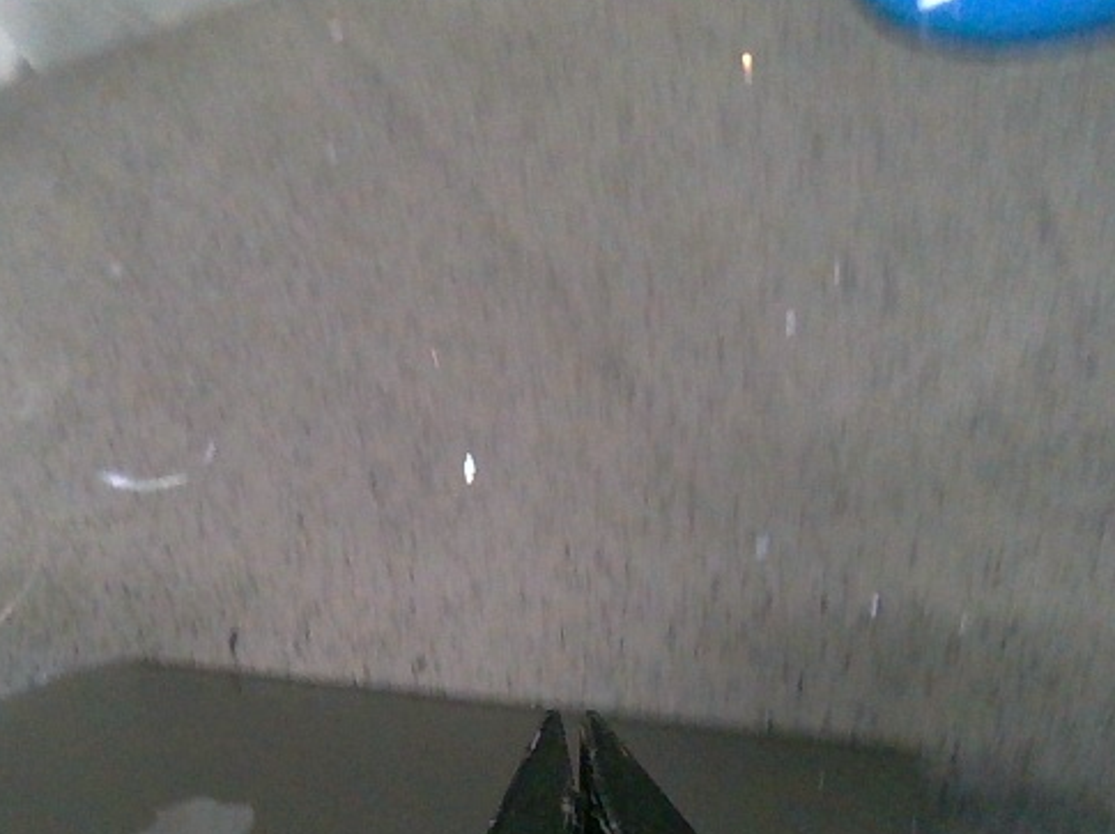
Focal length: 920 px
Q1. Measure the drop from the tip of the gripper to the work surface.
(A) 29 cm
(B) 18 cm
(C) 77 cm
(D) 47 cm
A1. (B)

